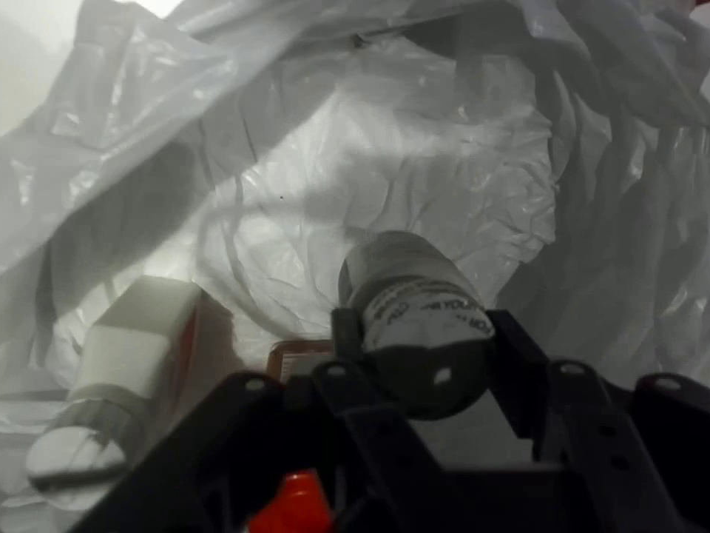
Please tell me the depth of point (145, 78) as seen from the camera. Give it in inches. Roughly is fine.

6 inches

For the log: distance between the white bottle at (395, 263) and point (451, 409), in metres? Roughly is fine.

0.05 metres

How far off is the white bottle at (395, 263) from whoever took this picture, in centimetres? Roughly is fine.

17 centimetres

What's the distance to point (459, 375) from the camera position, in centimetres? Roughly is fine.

15 centimetres

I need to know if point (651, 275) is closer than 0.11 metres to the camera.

no

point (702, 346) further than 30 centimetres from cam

no

